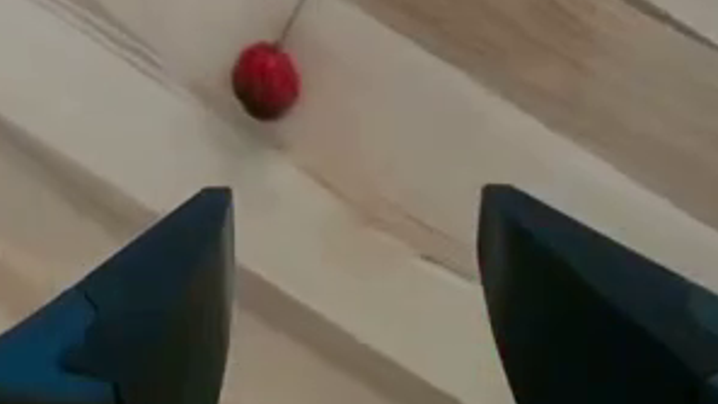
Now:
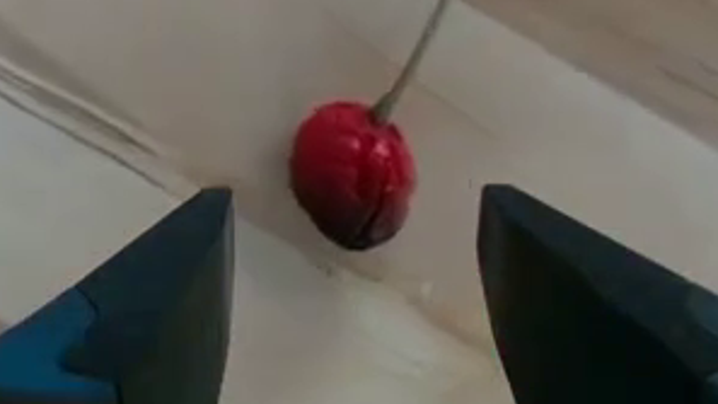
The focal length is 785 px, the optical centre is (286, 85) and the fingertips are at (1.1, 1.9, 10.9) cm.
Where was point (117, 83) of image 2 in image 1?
[143, 27]
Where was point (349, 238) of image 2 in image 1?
[263, 115]
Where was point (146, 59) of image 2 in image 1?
[159, 14]
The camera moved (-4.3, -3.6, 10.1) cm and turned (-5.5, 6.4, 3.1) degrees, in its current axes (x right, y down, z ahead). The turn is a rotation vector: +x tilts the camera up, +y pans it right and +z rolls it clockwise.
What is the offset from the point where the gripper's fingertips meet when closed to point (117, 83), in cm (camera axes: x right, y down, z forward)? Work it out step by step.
In image 1: (143, 27)
Lens distortion: small
Corrected for the turn = (143, 27) rotated by (5.5, -6.4, -3.1) degrees = (43, -42)
Disparity in y = -42 − 83 = -125 px
Pixels from centre = -42 − 85 = -127 px
Depth = (focal length × move down − pixels from centre × move ahead) / disparity = (785 × (-3.6) − (-127) × 10.1) / (-125) = (-2826 − (-1282.7)) / (-125) = -1543.3 / (-125) = 12.3 cm
Right of the camera = (x − centre x) × depth / focal length = (117 − 286) × 12.3 / 785 = -2.6 cm
Down from the camera = (y − centre y) × depth / focal length = (83 − 85) × 12.3 / 785 = 0.0 cm
Offset = (right, down, depth) − fingertips = (-2.6, 0.0, 12.3) − (1.1, 1.9, 10.9) = (-3.7, -1.9, 1.4) cm
Would the fingertips close on that exact spot? no
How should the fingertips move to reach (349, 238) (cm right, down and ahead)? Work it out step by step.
In image 1: (263, 115)
Lens distortion: small
Corrected for the turn = (263, 115) rotated by (5.5, -6.4, -3.1) degrees = (174, 43)
Disparity in y = 43 − 238 = -195 px
Pixels from centre = 43 − 85 = -42 px
Depth = (focal length × move down − pixels from centre × move ahead) / disparity = (785 × (-3.6) − (-42) × 10.1) / (-195) = (-2826 − (-424.2)) / (-195) = -2401.8 / (-195) = 12.3 cm
Right of the camera = (x − centre x) × depth / focal length = (349 − 286) × 12.3 / 785 = 1.0 cm
Down from the camera = (y − centre y) × depth / focal length = (238 − 85) × 12.3 / 785 = 2.4 cm
Offset = (right, down, depth) − fingertips = (1.0, 2.4, 12.3) − (1.1, 1.9, 10.9) = (-0.1, 0.5, 1.4) cm
Would the fingertips close on that exact spot? maybe
